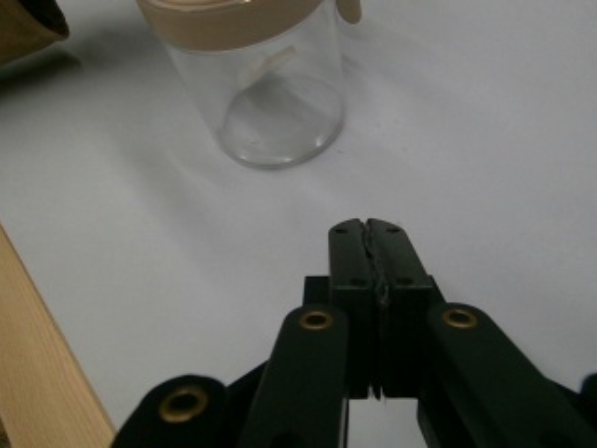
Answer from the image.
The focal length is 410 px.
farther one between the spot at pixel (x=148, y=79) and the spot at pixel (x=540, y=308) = spot at pixel (x=148, y=79)
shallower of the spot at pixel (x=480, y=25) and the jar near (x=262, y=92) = jar near (x=262, y=92)
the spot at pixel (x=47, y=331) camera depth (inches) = 7.8
